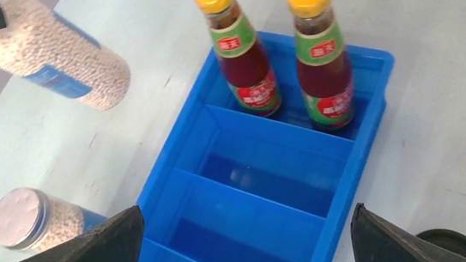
Relative to the hand, does the grey-lidded jar @ (42, 50) fall on the left or right?
A. left
B. right
-> A
Relative to the hand, does the blue tray @ (260, 185) fall on the left or right?
A. right
B. left
-> A
How far ahead along the tool axis is the grey-lidded jar @ (42, 50) from the TCP?
A. 425 millimetres
B. 102 millimetres
C. 264 millimetres
D. 164 millimetres
-> D
How far laterally do the gripper fingers have to travel to be aligned with the red sauce bottle @ (239, 50)?
-> 7 millimetres left
Determine if the end effector, advanced 500 millimetres along its pointing direction, would still be short of the red sauce bottle @ (239, 50).
A. Yes
B. No
-> B
